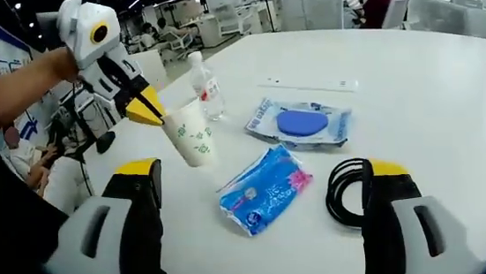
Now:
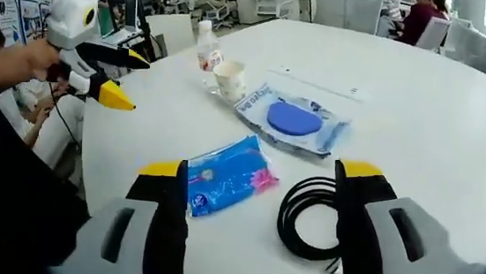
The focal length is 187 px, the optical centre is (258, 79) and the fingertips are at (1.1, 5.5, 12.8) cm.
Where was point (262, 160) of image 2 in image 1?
[293, 163]
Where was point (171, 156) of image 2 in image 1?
[202, 189]
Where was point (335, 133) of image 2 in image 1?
[343, 123]
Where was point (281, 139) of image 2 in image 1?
[300, 141]
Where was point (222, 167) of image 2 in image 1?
[261, 182]
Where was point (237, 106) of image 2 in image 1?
[247, 125]
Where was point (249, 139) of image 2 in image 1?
[274, 150]
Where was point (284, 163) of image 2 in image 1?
[310, 160]
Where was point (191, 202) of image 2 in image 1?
[246, 223]
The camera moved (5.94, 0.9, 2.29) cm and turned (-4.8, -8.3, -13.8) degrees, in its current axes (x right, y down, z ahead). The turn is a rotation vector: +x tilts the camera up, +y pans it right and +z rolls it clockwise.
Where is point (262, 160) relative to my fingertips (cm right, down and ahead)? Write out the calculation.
Same point in image 1: (293, 163)
Lens distortion: small
Corrected for the turn = (293, 163) rotated by (4.8, 8.3, 13.8) degrees = (301, 156)
Parallax in x = 301 - 262 = 39 px
Pixels from centre = 301 - 258 = 43 px
Depth = (focal length × move right - pixels from centre × move ahead) / parallax = (187 × 5.94 - 43 × 2.29) / 39 = (1110.78 - 98.47) / 39 = 1012.31 / 39 = 26.0 cm
Right of the camera ≈ 0.6 cm
Down from the camera ≈ 11.9 cm
From the fingertips = (right, down, depth) - fingertips = (0.6, 11.9, 26.0) - (1.1, 5.5, 12.8) = (-0.5, 6.4, 13.2) cm
Would closing now pinch that exact spot? no
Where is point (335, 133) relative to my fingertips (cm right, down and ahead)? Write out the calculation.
Same point in image 1: (343, 123)
Lens distortion: too large to triangulate
Depth ≈ 28.7 cm
Right of the camera ≈ 13.0 cm
Down from the camera ≈ 9.2 cm
From the fingertips = (right, down, depth) - fingertips = (13.0, 9.2, 28.7) - (1.1, 5.5, 12.8) = (11.9, 3.7, 15.9) cm
Would closing now pinch that exact spot? no
